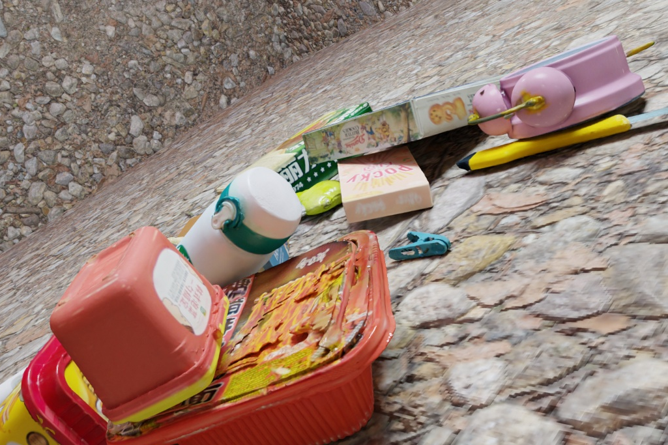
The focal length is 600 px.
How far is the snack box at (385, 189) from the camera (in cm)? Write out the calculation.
Edges: (341, 200), (429, 182)
Physical span ≈ 9.6 cm
Apparent span = √((429 − 341)² + (200 − 182)²) = 90 px
Distance from the camera = focal length × physical span / apparent span = 600 × 9.6 / 90 = 64.0 cm
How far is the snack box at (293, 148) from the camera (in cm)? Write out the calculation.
Edges: (273, 170), (369, 103)
Physical span ≈ 17.3 cm
Apparent span = √((369 − 273)² + (170 − 103)²) = 117 px
Distance from the camera = focal length × physical span / apparent span = 600 × 17.3 / 117 = 88.7 cm
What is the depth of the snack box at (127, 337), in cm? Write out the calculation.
Edges: (99, 253), (192, 396)
Physical span ≈ 9.9 cm
Apparent span = √((192 − 99)² + (396 − 253)²) = 171 px
Distance from the camera = focal length × physical span / apparent span = 600 × 9.9 / 171 = 34.7 cm
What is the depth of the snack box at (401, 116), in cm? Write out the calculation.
Edges: (304, 142), (499, 83)
Physical span ≈ 24.4 cm
Apparent span = √((499 − 304)² + (142 − 83)²) = 204 px
Distance from the camera = focal length × physical span / apparent span = 600 × 24.4 / 204 = 71.8 cm
